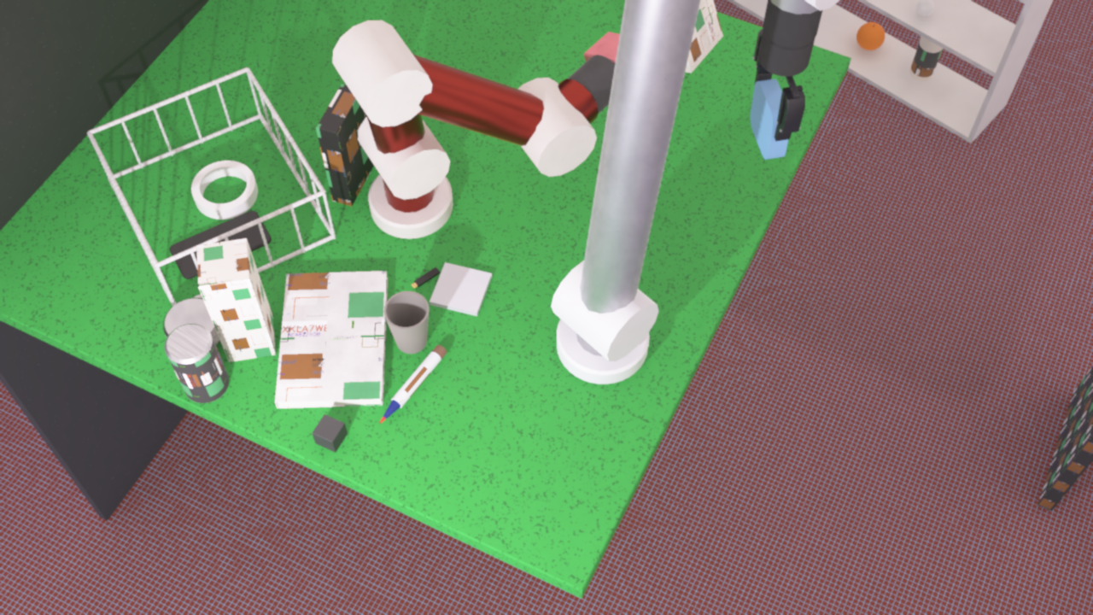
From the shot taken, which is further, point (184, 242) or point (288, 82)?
point (288, 82)

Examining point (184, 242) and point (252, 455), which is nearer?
point (184, 242)

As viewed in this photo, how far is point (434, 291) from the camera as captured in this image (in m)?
1.959

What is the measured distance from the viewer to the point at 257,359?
6.245 feet

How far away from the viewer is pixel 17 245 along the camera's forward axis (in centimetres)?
201.6

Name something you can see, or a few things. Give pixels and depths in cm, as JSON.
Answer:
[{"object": "plug", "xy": [425, 278], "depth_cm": 197.7}, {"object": "tray", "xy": [767, 118], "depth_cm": 179.6}]

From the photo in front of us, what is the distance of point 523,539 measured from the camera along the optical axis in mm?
1748

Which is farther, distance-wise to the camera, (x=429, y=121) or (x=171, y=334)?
(x=429, y=121)

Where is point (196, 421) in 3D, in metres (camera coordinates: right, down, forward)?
(-0.777, 0.253, 2.830)

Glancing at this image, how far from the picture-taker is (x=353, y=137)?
198.0 centimetres

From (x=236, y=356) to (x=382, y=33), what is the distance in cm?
52.3

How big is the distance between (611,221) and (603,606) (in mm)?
1212

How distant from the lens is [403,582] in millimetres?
2627

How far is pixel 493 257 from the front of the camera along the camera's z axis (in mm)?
2004

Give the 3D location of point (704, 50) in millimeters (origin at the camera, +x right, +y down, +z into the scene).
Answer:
(259, -420, 2087)

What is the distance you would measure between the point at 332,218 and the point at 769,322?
1.279 m

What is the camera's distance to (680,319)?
6.370ft

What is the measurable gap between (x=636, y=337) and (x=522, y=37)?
2.298 feet
